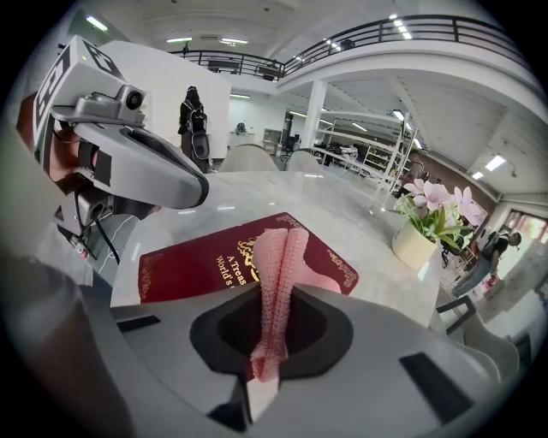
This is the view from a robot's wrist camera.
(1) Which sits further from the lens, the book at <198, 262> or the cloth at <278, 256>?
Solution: Probably the book.
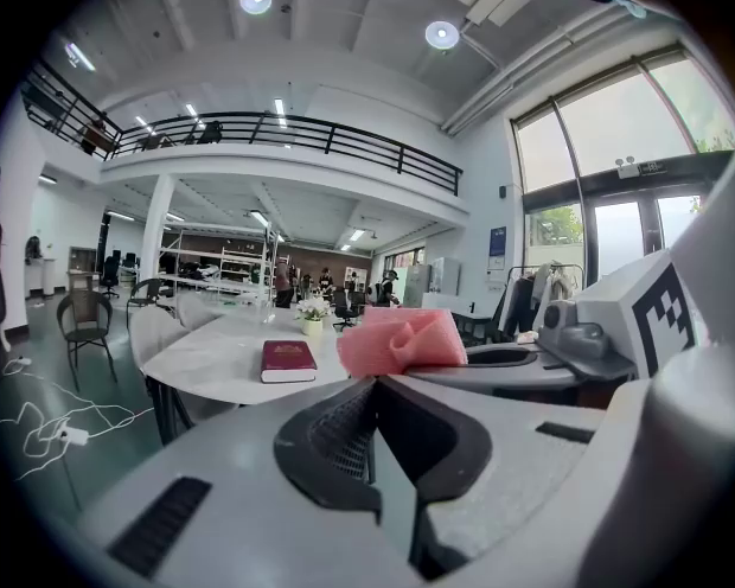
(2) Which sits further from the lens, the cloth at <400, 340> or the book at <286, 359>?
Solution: Probably the book.
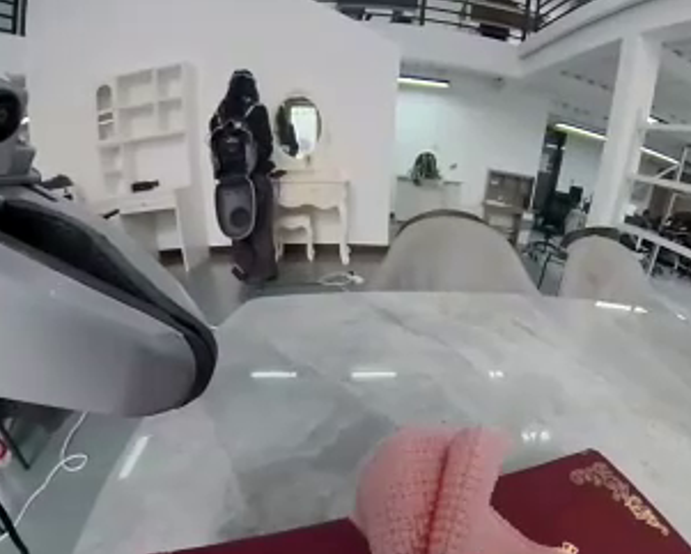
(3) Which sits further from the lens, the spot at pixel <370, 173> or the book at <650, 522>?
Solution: Probably the spot at pixel <370, 173>.
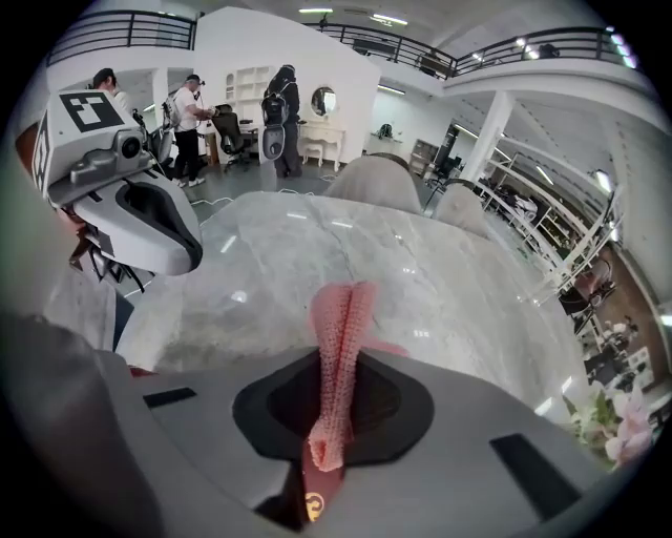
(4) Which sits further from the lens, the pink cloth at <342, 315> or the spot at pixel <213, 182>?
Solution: Probably the spot at pixel <213, 182>.
